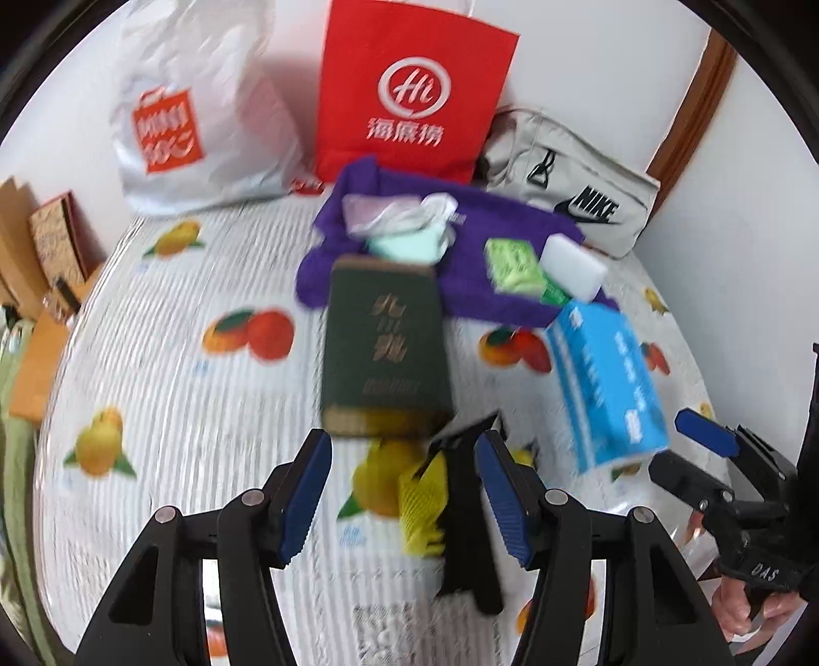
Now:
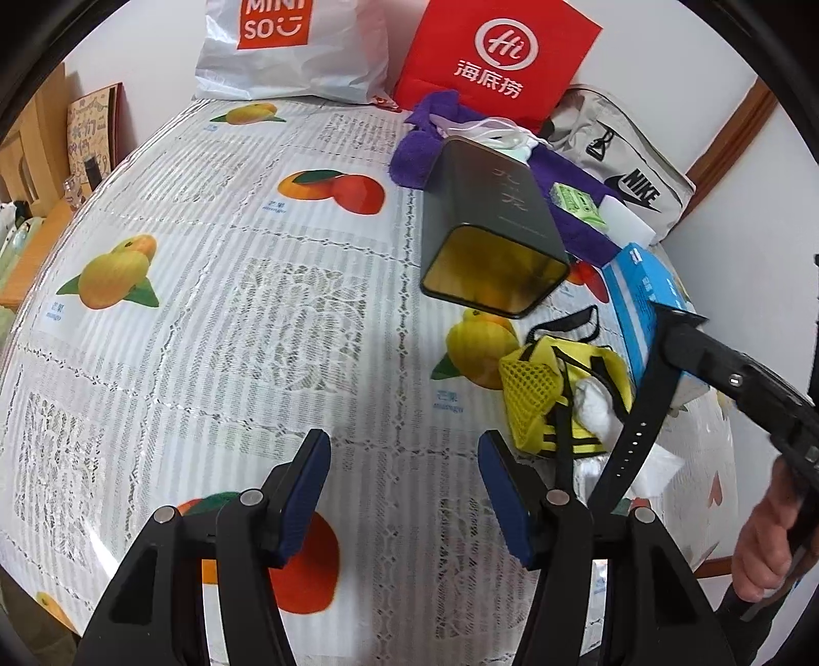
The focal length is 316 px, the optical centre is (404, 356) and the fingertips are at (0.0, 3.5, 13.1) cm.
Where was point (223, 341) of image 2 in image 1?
[186, 505]
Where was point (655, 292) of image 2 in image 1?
[595, 363]
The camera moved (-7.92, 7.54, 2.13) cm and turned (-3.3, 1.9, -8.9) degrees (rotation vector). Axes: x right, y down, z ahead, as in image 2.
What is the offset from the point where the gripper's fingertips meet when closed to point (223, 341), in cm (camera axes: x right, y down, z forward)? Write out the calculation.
In image 1: (186, 505)
Lens distortion: too large to triangulate
Depth by eye ≈ 13.9 cm
Right of the camera ≈ -9.0 cm
Down from the camera ≈ -0.7 cm
From the fingertips = (right, down, depth) − fingertips = (-9.0, -0.7, 13.9) − (0.0, 3.5, 13.1) = (-9.0, -4.2, 0.8) cm
If I closed now, would that point be between the fingertips? no
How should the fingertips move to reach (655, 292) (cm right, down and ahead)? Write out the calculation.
In image 1: (595, 363)
Lens distortion: too large to triangulate
Depth by eye ≈ 21.8 cm
Right of the camera ≈ 23.2 cm
Down from the camera ≈ -5.9 cm
From the fingertips = (right, down, depth) − fingertips = (23.2, -5.9, 21.8) − (0.0, 3.5, 13.1) = (23.2, -9.4, 8.7) cm
If I closed now, would that point be between the fingertips? no
